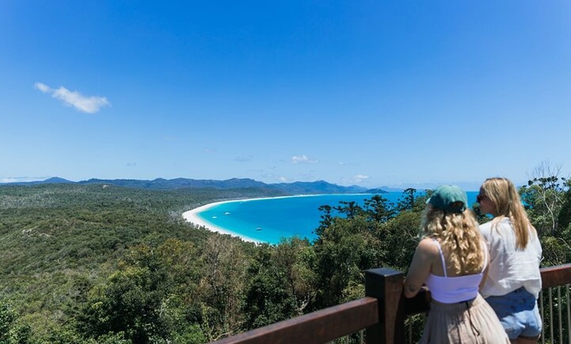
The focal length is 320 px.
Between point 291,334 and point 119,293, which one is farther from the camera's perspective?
point 119,293

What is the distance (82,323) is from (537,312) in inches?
754

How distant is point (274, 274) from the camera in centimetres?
1770

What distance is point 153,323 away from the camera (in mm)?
16500

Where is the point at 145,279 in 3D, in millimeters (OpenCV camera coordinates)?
(-7596, 5817, 17156)

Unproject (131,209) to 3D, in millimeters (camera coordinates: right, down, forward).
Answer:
(-37322, 9151, 76750)

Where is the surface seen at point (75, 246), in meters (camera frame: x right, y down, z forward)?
(-27.45, 9.75, 41.44)

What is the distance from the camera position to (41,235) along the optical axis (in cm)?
4616

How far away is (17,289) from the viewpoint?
30.0m

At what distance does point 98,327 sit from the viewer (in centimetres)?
1549

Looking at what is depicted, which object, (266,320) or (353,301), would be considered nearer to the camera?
(353,301)

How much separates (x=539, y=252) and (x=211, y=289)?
63.8ft

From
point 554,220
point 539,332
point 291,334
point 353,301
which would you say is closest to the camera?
point 291,334

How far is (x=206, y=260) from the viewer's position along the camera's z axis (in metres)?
20.6

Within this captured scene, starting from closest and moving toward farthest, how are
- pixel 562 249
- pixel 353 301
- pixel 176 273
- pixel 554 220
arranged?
pixel 353 301 < pixel 562 249 < pixel 554 220 < pixel 176 273

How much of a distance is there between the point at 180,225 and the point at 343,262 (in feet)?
161

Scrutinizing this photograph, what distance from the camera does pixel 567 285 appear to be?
7.18ft

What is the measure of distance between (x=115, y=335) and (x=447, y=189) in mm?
16715

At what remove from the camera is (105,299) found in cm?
1568

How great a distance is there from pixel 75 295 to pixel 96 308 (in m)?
14.4

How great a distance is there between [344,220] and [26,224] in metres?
54.9

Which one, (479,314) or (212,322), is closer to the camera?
(479,314)

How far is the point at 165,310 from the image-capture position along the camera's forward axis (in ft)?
55.8
